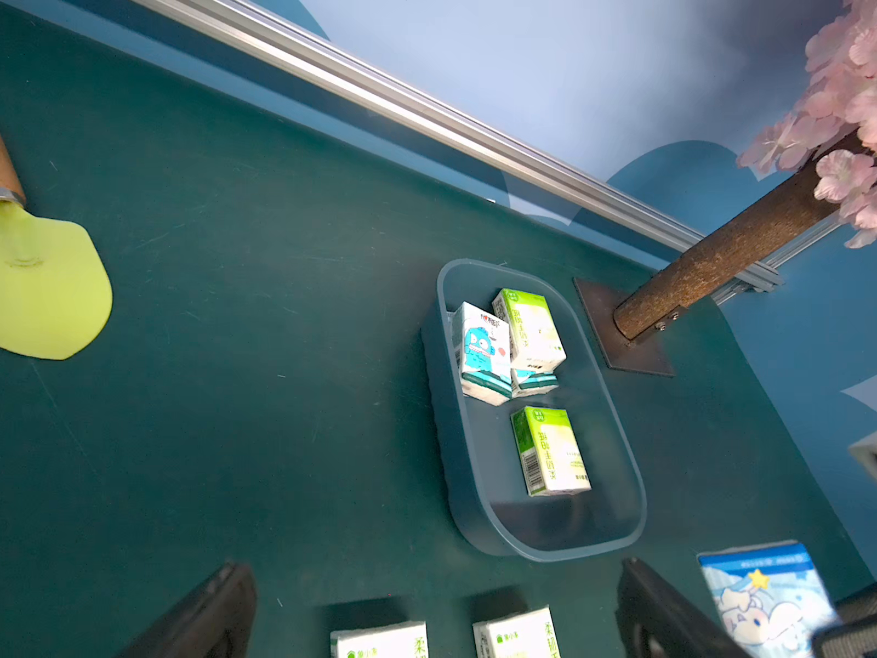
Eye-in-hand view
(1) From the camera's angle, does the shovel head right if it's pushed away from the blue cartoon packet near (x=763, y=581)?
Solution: No.
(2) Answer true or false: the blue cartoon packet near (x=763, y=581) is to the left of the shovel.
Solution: False.
